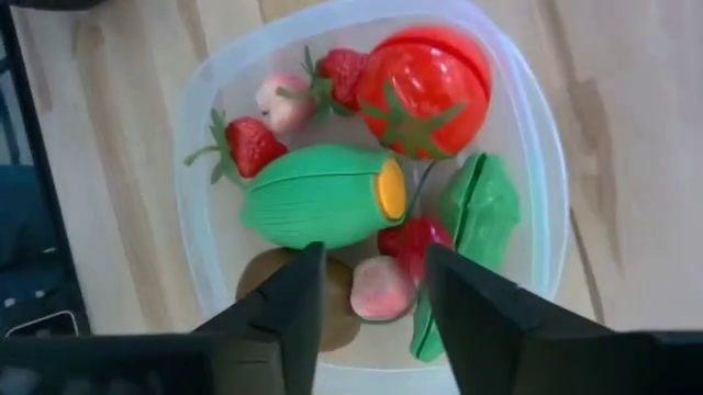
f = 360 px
If the hand keeps moving straight where it points, how far until the fingertips are level with the pale pink berry?
(A) 3.7cm
(B) 6.6cm
A
Please give the horizontal and the vertical move that line up the jaws with the green star cap.
(A) right 1.4cm; down 2.9cm
(B) right 1.4cm; up 2.9cm
B
In the image, to point at the pale pink berry, up or down for the end effector?
(A) up
(B) down
B
How far should the end effector advance along its axis to be level with the green star cap?
(A) 4.4cm
(B) 2.2cm
A
